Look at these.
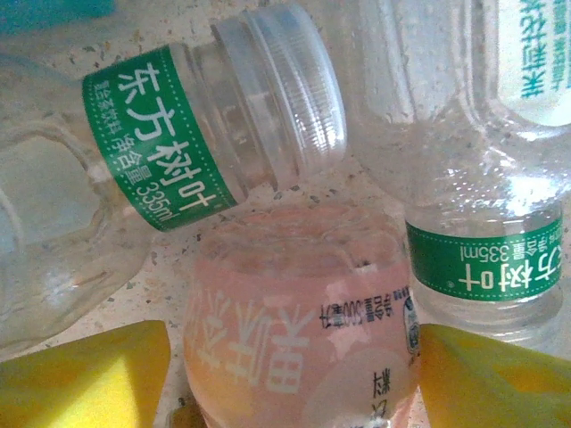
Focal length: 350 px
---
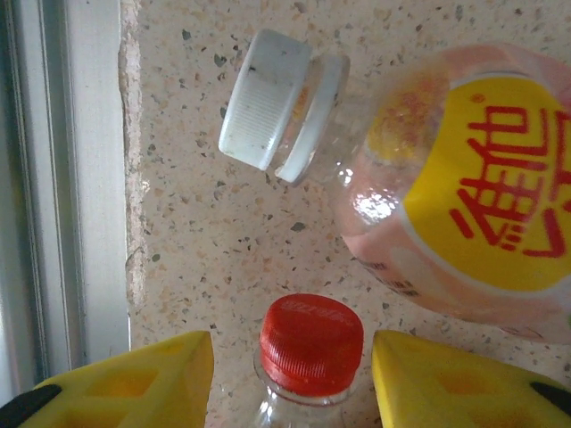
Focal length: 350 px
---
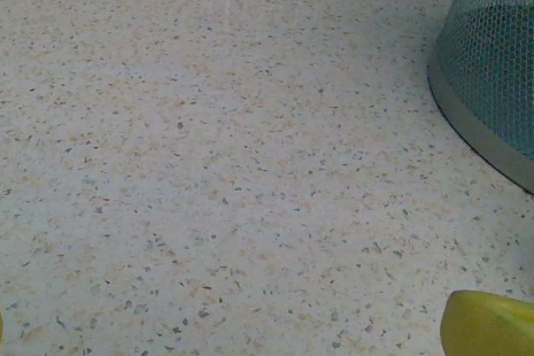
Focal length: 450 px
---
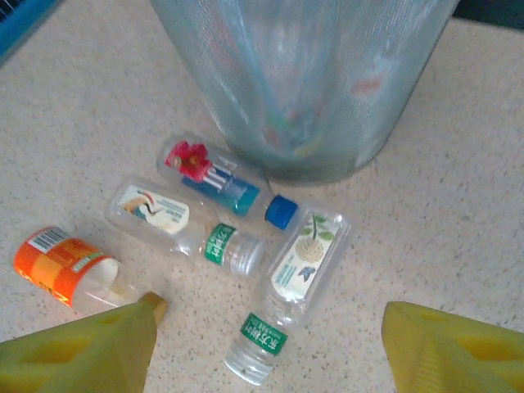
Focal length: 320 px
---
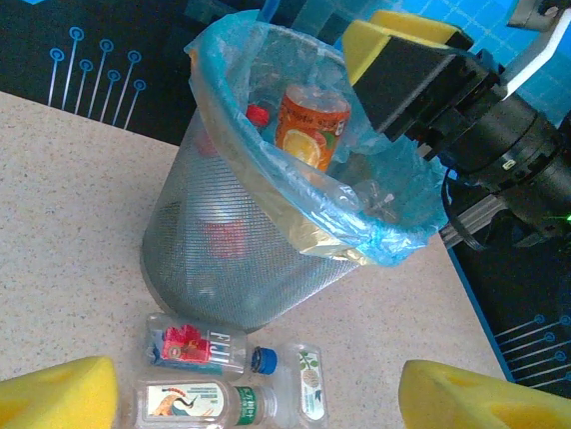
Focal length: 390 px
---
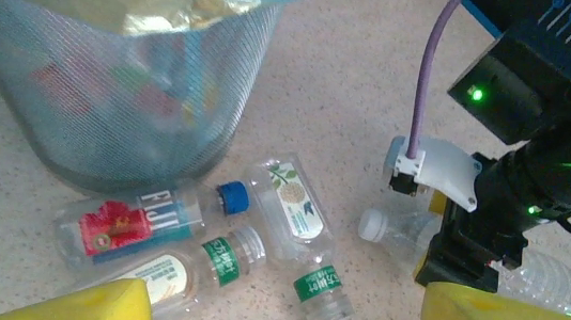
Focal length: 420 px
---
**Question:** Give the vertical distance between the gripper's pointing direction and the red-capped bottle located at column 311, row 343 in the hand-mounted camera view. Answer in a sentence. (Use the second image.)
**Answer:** In the wrist camera image, the vertical offset of the red-capped bottle located at column 311, row 343 from the gripper's pointing line is 0.2 centimeters up.

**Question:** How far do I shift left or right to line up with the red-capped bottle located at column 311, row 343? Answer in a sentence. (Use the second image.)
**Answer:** Centering the tool tip on the red-capped bottle located at column 311, row 343 calls for a sideways translation of 0.5 centimeters right.

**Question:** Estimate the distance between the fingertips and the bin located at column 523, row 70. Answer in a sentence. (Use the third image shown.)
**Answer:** The bin located at column 523, row 70 is located 21.4 centimeters from the end effector's fingertips.

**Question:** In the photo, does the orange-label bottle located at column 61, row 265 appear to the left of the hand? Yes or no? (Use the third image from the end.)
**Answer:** yes

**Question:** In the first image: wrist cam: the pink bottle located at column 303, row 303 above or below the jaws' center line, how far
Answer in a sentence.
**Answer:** From the hand camera's perspective, the pink bottle located at column 303, row 303 is offset from the gripper centerline by 1.9 centimeters up.

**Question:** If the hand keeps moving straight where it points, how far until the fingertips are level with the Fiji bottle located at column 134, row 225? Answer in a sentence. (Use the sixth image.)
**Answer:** The forward distance from the fingertips along the approach axis to the Fiji bottle located at column 134, row 225 is 20.3 centimeters.

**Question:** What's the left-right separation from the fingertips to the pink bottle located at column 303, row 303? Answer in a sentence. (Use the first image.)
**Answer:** The lateral offset of the pink bottle located at column 303, row 303 from the gripper fingertips is 0.3 centimeters right.

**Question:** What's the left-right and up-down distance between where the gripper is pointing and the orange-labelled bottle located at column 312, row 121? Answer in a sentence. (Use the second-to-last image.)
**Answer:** The end effector points straight at the orange-labelled bottle located at column 312, row 121 after shifting 4.8 centimeters right and 0.7 centimeters up.

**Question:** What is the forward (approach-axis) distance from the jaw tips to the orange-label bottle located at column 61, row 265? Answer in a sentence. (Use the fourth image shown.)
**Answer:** Counting only the direction the gripper points, the orange-label bottle located at column 61, row 265 is ahead of the jaw tips by 17.2 centimeters.

